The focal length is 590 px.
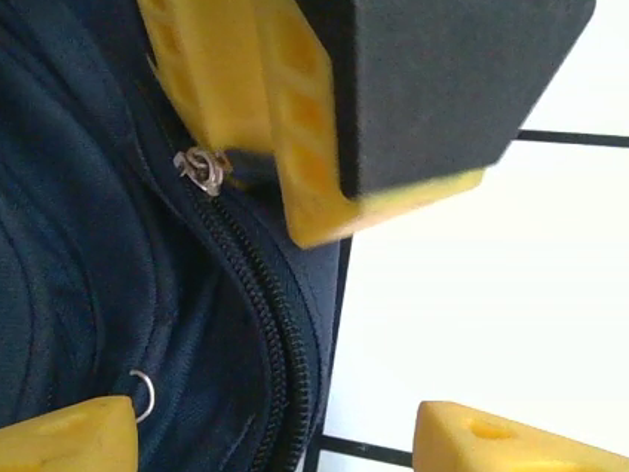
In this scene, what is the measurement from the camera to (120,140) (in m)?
0.141

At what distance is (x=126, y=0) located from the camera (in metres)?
0.158

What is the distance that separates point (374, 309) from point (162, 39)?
0.096 meters

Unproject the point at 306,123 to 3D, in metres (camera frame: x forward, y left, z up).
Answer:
(0.097, 0.001, 0.019)

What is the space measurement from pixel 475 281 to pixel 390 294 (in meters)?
0.024

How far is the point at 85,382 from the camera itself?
5.47 inches

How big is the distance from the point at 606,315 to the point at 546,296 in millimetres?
16

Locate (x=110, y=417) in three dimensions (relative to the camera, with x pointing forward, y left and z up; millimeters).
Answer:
(81, 29, -26)

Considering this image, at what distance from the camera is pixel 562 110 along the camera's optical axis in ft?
0.618

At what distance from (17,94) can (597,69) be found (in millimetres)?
174

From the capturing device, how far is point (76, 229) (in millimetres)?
146

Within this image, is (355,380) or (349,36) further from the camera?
(355,380)

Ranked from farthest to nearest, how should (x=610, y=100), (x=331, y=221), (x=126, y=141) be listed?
(x=610, y=100)
(x=126, y=141)
(x=331, y=221)

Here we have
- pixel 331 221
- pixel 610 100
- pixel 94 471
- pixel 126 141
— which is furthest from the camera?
pixel 610 100

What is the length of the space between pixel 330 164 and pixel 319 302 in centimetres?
4.6

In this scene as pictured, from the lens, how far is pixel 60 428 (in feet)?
0.257

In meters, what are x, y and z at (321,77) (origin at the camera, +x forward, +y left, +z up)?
(0.087, -0.001, 0.023)

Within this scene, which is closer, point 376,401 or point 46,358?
point 46,358

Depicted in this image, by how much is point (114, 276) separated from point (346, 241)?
73mm

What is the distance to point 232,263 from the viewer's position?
0.125 m

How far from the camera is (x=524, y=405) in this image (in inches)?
6.37

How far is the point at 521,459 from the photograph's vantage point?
7.5 centimetres

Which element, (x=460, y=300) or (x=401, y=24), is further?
(x=460, y=300)
